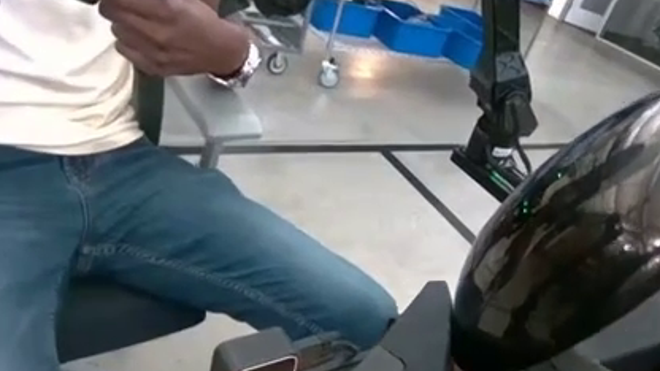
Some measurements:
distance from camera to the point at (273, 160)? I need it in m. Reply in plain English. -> It's roughly 2.24 meters from the lens.
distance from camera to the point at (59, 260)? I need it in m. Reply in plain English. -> It's roughly 0.70 meters from the lens.
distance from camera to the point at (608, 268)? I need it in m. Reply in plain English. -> It's roughly 0.06 meters from the lens.
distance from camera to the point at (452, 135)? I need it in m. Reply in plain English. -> It's roughly 2.94 meters from the lens.
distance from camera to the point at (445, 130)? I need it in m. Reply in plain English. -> It's roughly 2.99 meters from the lens.
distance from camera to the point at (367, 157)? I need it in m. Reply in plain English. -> It's roughly 2.47 meters from the lens.
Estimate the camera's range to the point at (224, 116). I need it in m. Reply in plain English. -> Estimated at 0.89 meters.
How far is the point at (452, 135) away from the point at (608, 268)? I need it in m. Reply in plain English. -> Approximately 2.98 meters.
